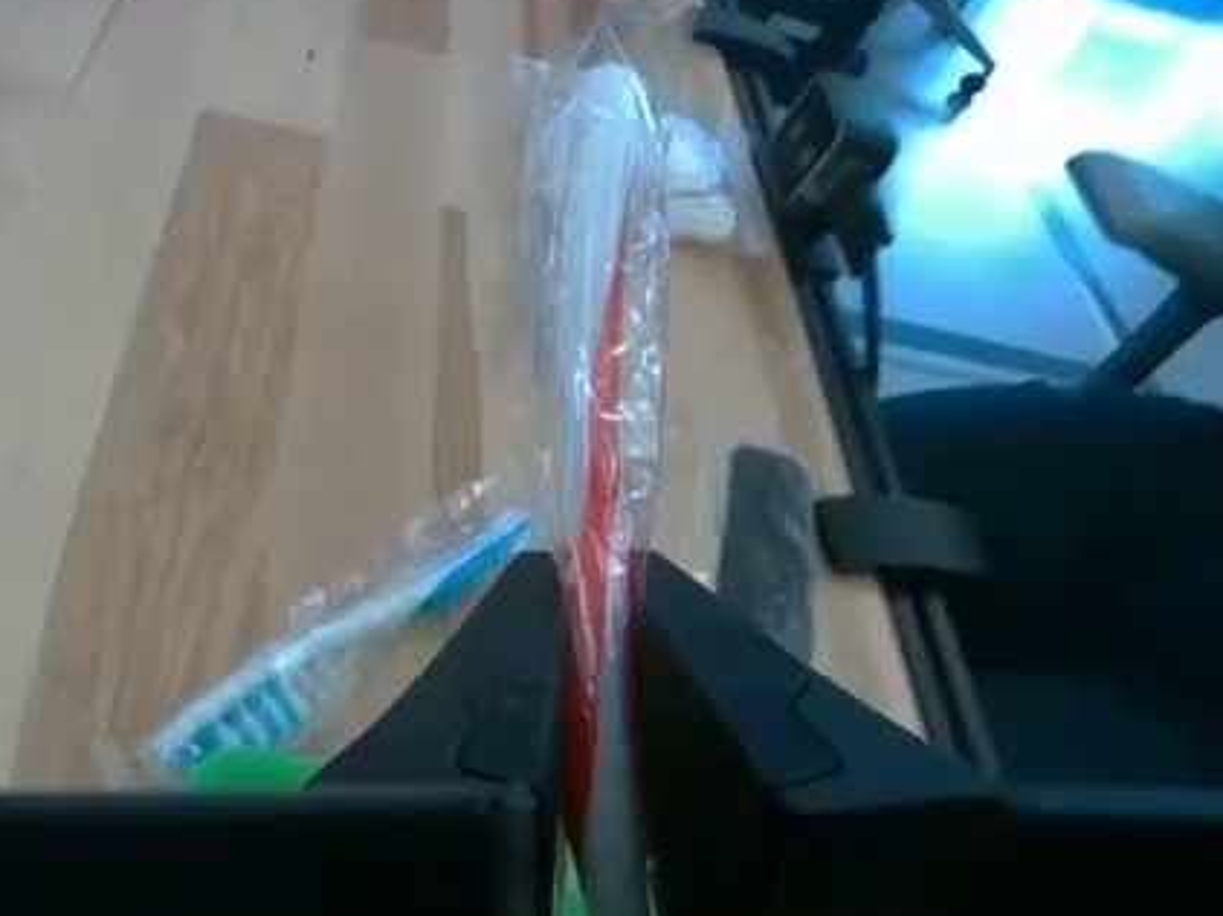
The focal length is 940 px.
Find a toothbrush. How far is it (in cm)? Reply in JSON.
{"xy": [253, 711], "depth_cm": 20.8}
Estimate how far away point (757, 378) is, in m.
0.338
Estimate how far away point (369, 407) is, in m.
0.281
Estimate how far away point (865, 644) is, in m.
0.278
